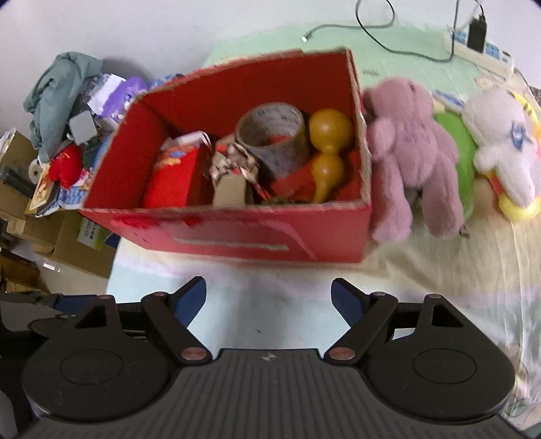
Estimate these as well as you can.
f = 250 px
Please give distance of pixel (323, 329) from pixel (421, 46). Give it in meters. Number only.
0.557
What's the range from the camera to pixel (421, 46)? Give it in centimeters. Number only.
36.2
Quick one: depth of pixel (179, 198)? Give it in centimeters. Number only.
29.3
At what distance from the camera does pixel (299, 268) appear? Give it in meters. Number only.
0.263
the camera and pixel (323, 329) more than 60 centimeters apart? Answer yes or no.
No
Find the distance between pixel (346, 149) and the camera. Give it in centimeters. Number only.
28.8
